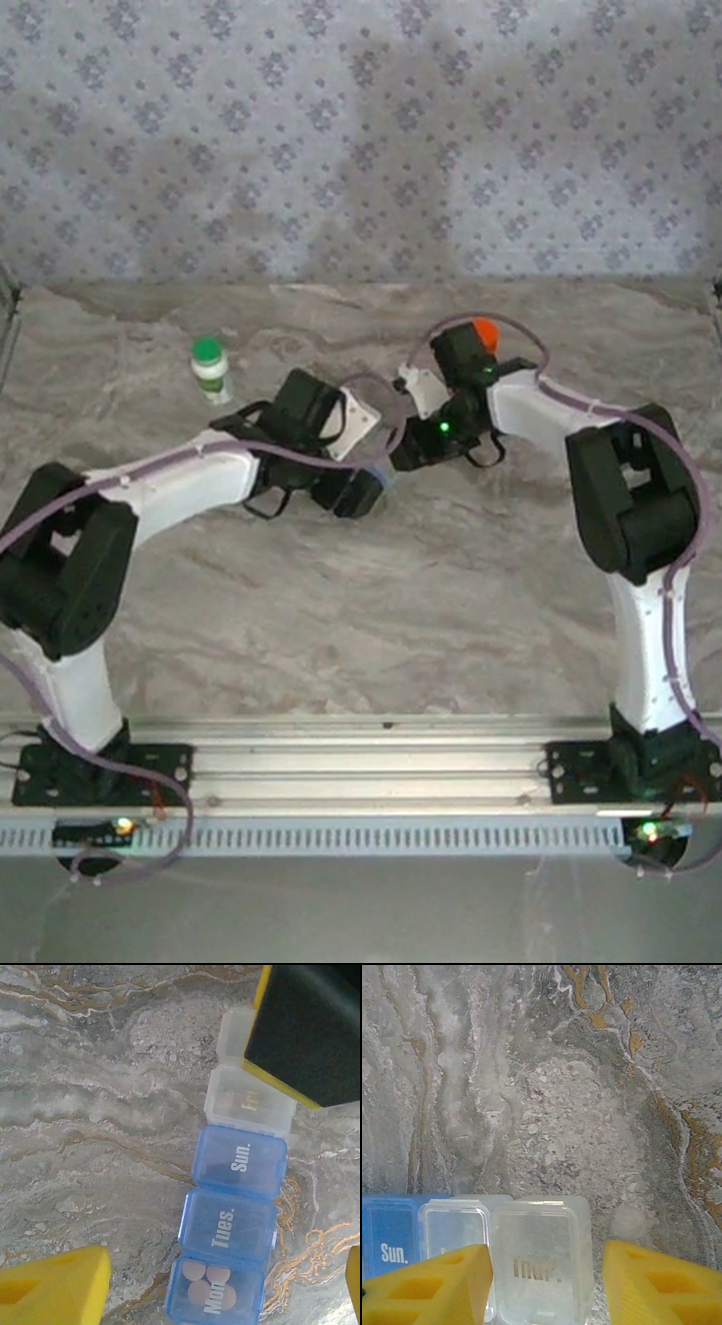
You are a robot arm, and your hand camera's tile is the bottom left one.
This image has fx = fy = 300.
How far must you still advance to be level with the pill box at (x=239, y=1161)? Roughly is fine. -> About 0.05 metres.
